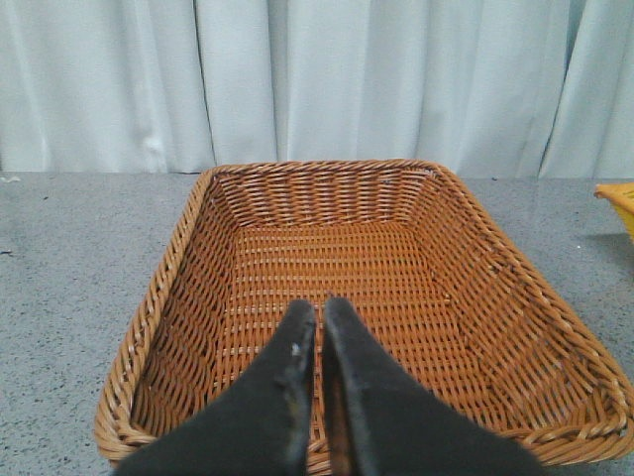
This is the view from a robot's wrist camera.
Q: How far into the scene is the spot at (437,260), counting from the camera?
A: 16.3 inches
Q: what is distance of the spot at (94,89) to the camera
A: 23.7 inches
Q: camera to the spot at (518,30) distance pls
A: 21.7 inches
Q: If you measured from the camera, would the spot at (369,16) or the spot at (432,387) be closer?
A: The spot at (432,387)
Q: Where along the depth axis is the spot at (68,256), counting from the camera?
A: 18.1 inches
